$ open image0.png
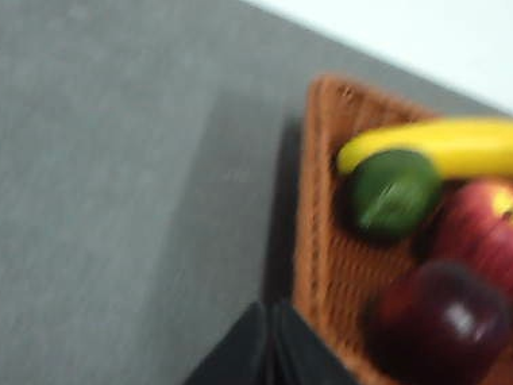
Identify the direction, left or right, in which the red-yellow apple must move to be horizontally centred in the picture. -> left
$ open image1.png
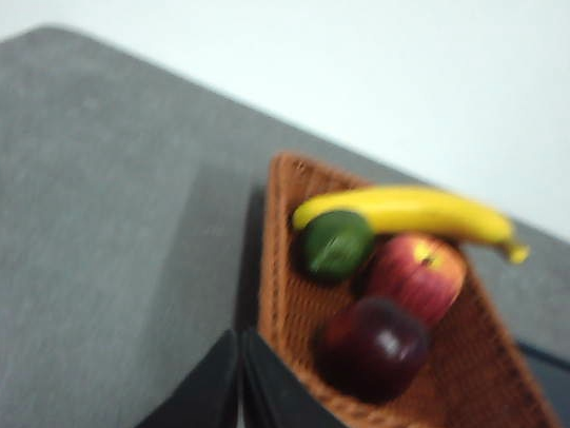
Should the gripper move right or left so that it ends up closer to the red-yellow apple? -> right
